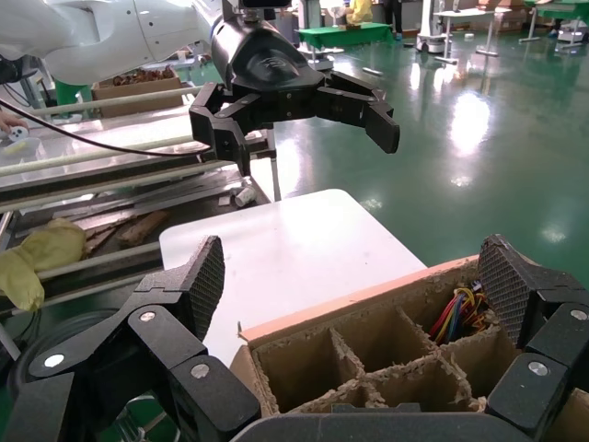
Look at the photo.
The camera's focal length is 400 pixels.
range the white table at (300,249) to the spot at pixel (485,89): 14.6 ft
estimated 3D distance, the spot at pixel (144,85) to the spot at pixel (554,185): 8.8 ft
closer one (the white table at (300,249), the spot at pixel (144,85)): the white table at (300,249)
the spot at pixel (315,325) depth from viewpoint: 1.5 ft
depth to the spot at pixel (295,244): 3.5 ft
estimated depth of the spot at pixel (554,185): 8.8 ft
